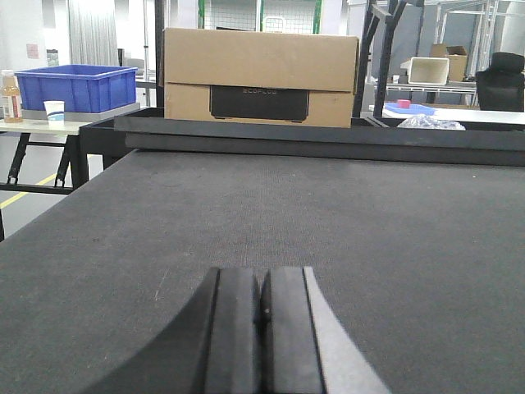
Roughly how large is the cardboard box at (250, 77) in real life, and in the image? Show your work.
Actual size ≈ 44.6 cm
Edges: (164, 73), (355, 82)
Size in the image = √((355 - 164)² + (82 - 73)²) = 191 px
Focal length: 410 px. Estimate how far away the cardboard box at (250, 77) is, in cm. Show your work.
Distance = focal length × actual size / size in the image = 410 × 44.6 / 191 = 95.7 cm
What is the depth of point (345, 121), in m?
0.970
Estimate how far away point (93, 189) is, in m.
0.712
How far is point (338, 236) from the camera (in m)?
0.554
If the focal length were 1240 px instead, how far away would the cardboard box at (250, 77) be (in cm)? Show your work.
Distance = focal length × actual size / size in the image = 1240 × 44.6 / 191 = 289.5 cm
